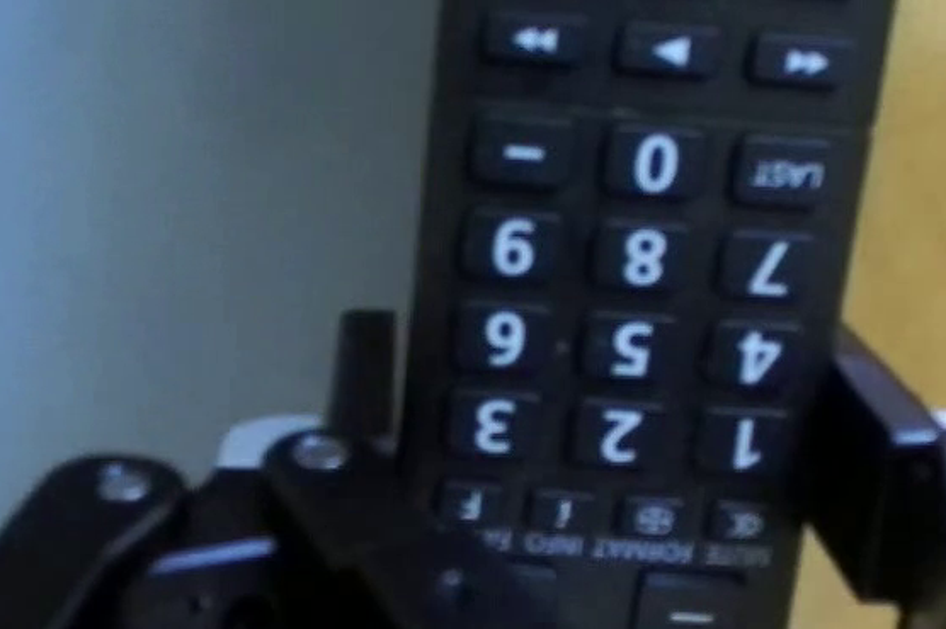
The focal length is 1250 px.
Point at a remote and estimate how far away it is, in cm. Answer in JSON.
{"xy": [664, 104], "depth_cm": 13.8}
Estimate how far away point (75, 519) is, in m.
0.111
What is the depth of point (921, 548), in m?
0.123
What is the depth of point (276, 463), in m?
0.122
